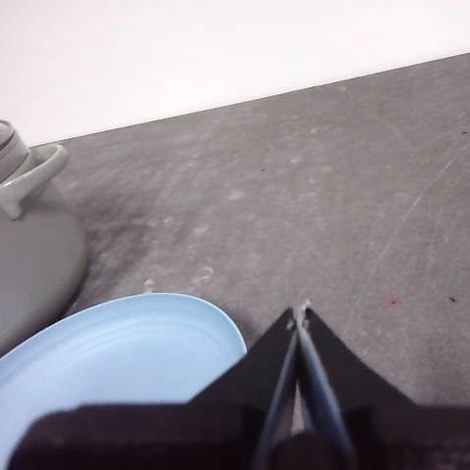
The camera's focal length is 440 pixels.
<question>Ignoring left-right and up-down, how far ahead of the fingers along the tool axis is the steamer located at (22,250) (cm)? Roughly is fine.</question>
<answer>Approx. 17 cm</answer>
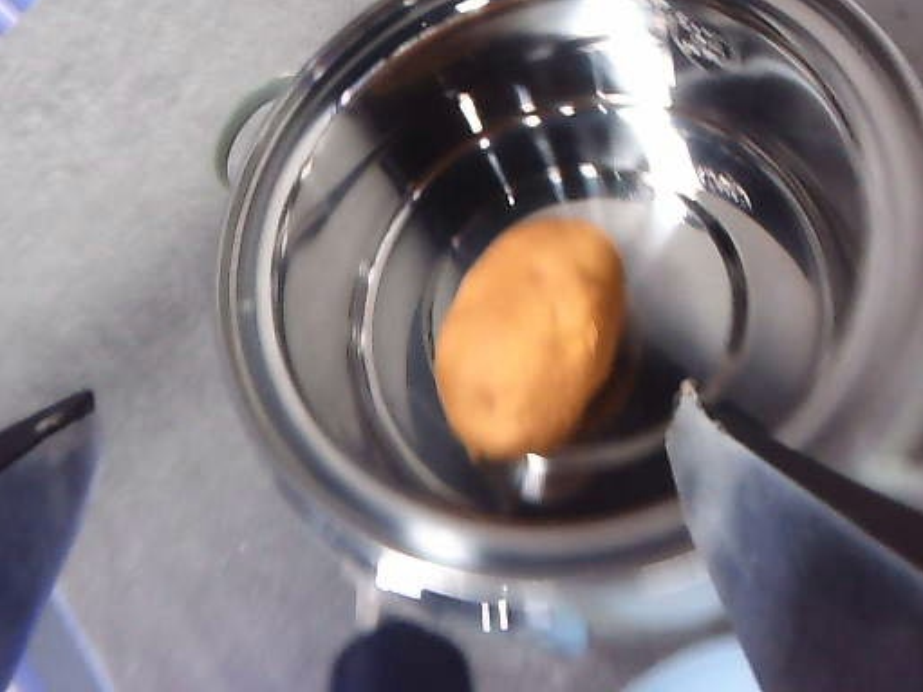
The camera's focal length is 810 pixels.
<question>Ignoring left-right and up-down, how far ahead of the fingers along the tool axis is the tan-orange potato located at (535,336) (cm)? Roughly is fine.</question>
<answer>Approx. 14 cm</answer>
